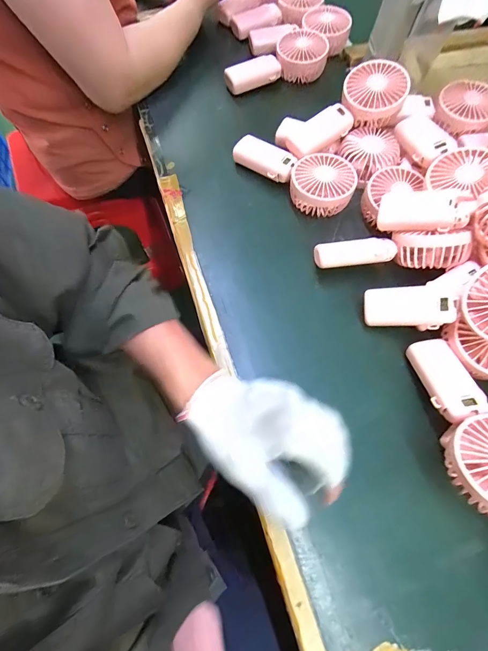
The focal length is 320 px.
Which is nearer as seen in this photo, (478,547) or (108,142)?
(478,547)

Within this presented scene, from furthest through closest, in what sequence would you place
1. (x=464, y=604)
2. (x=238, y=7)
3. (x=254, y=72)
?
(x=238, y=7) > (x=254, y=72) > (x=464, y=604)

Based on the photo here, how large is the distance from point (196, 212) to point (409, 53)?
40.5 centimetres

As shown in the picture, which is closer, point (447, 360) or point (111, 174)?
point (447, 360)

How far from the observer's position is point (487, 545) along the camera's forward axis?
12.40 inches

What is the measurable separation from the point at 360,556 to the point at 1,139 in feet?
5.600

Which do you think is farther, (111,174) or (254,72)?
(111,174)

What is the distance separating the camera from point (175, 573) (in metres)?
0.392

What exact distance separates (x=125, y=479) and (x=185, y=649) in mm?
148

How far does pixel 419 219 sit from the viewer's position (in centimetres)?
36.2

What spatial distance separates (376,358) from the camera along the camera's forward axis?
38.3 cm

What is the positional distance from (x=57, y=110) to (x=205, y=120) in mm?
273

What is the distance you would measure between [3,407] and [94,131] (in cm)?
62.0

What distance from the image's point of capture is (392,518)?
31.8cm

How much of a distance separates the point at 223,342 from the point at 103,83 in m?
0.564

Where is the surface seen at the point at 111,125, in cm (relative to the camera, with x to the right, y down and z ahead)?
(-25.5, -38.6, 60.8)

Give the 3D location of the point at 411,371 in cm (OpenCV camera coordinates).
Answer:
(20.0, 5.5, 37.6)

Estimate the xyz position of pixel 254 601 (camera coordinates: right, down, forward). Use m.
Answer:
(0.015, 0.397, 0.453)

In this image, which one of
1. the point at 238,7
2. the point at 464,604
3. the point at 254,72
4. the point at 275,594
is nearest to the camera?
the point at 464,604

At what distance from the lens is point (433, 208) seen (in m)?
0.358

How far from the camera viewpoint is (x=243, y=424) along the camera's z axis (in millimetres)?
244

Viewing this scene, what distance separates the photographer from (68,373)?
27.0cm

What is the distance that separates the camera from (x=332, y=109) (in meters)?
0.446
